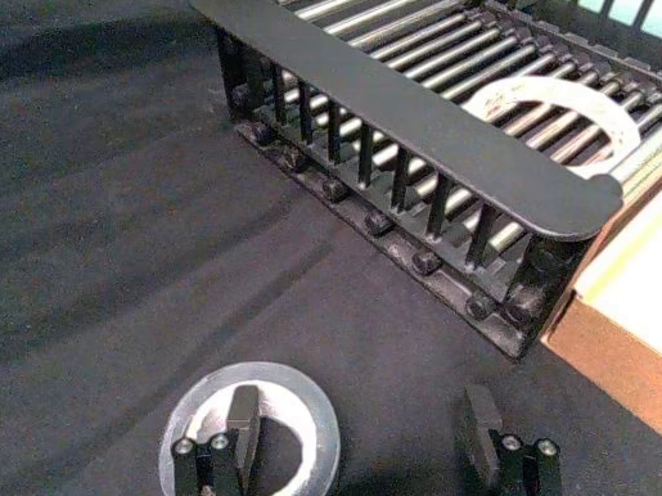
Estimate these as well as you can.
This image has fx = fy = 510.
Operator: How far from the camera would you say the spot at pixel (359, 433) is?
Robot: approx. 19.0 cm
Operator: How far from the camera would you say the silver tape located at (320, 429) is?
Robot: approx. 16.7 cm
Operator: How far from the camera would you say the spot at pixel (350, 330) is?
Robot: approx. 21.9 cm
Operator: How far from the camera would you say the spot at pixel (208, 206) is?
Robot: approx. 27.3 cm
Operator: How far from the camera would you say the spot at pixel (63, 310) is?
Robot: approx. 23.0 cm
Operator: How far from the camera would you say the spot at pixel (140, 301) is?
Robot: approx. 23.3 cm
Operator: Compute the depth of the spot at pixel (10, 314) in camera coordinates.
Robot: approx. 23.0 cm
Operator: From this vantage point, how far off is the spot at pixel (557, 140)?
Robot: approx. 30.0 cm
